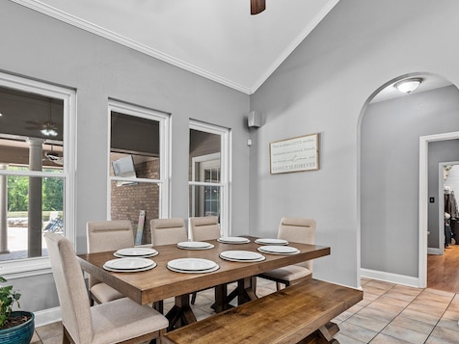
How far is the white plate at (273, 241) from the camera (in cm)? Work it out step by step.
Edge pixels: (254, 241), (288, 241)
Actual size ≈ 33.3 cm
Size in pixels = 288 - 254 = 34 px
Focal length ≈ 290 px
Depth = focal length * actual size / size in pixels = 290 * 33.3 / 34 = 284.0 cm
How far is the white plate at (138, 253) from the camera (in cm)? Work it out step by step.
Edge pixels: (113, 253), (158, 253)
Actual size ≈ 35.1 cm
Size in pixels = 158 - 113 = 45 px
Depth = focal length * actual size / size in pixels = 290 * 35.1 / 45 = 226.2 cm
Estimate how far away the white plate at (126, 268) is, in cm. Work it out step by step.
Edge pixels: (104, 269), (156, 266)
Actual size ≈ 31.8 cm
Size in pixels = sqrt((156 - 104)^2 + (269 - 266)^2) = 52 px
Depth = focal length * actual size / size in pixels = 290 * 31.8 / 52 = 177.3 cm
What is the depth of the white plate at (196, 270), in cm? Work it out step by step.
Edge pixels: (167, 269), (219, 268)
Actual size ≈ 31.5 cm
Size in pixels = sqrt((219 - 167)^2 + (269 - 268)^2) = 52 px
Depth = focal length * actual size / size in pixels = 290 * 31.5 / 52 = 175.7 cm
